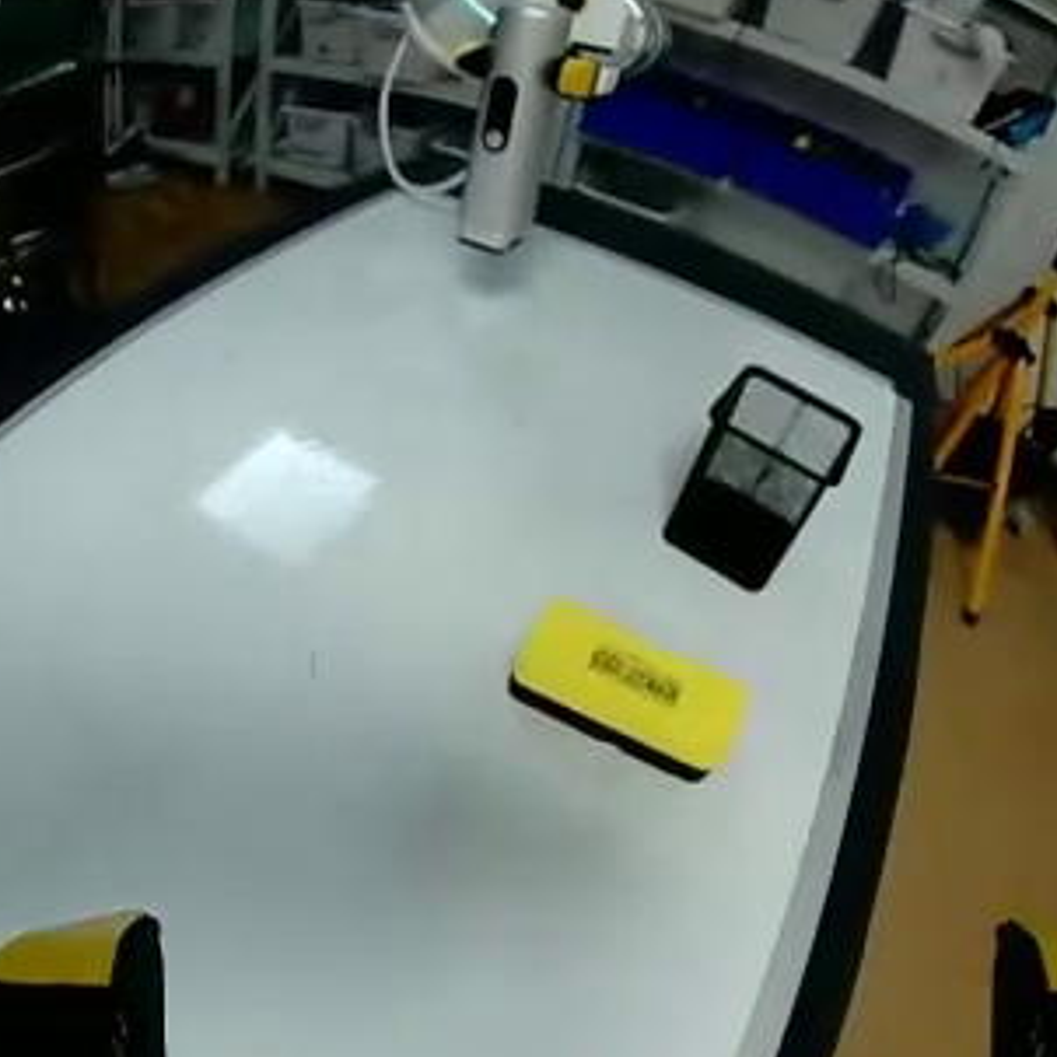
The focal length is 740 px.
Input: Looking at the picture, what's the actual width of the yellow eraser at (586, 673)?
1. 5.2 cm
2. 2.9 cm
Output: 1. 5.2 cm
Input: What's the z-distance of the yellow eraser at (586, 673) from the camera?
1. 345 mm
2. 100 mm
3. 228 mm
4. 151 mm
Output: 1. 345 mm
